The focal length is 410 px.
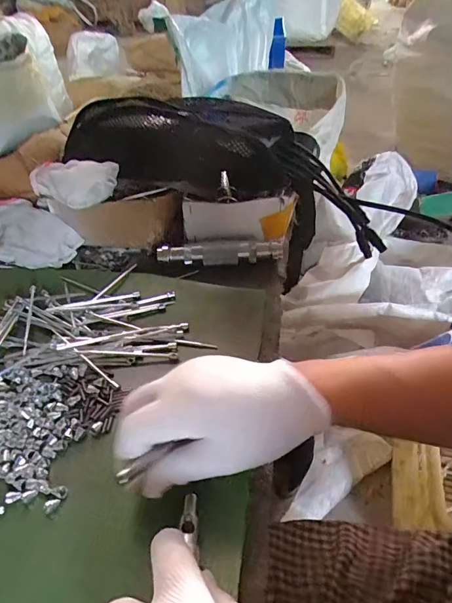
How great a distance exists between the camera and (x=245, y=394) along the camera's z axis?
0.801ft

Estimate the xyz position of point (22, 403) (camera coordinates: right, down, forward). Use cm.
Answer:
(-16.2, 8.1, 32.5)

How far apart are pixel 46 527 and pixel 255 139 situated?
1.271ft

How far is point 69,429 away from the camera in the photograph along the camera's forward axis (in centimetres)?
30.9

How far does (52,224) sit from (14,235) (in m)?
0.041

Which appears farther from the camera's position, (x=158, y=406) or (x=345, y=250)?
(x=345, y=250)

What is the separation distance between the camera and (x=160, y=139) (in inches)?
19.82

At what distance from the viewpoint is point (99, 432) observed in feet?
1.014

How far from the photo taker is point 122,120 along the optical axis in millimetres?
496

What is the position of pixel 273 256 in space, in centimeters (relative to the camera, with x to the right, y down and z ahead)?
(5.4, -5.1, 46.4)

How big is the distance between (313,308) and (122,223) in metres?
0.304

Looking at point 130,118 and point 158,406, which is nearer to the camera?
point 158,406

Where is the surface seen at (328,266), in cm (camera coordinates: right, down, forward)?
(17.3, -5.9, 68.7)

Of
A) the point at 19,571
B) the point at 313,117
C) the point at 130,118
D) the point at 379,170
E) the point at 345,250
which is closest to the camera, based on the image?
the point at 19,571

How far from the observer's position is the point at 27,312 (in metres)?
0.398

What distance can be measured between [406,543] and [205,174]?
461 mm

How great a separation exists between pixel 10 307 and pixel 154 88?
1511 millimetres

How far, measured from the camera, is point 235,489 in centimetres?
27.5

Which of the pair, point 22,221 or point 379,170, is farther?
point 379,170

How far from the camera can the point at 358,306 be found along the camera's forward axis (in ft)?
2.004

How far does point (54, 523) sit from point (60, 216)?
1.041 ft

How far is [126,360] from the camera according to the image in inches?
14.09

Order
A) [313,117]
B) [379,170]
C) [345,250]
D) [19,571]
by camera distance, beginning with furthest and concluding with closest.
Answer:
[379,170]
[313,117]
[345,250]
[19,571]
